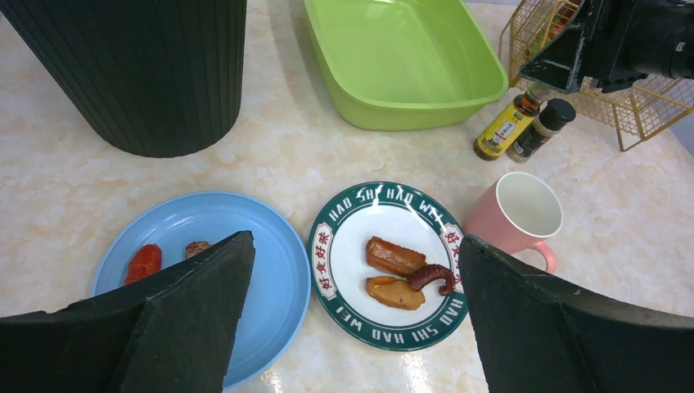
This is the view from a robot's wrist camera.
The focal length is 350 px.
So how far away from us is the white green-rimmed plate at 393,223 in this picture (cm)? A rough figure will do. 44 cm
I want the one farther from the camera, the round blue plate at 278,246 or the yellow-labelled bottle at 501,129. the yellow-labelled bottle
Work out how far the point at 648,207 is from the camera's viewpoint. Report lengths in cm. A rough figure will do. 58 cm
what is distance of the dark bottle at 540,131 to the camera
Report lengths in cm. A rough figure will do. 50 cm
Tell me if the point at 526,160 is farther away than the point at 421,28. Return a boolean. false
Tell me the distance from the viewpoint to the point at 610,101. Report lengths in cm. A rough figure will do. 63 cm
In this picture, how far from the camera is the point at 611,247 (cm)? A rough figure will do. 52 cm
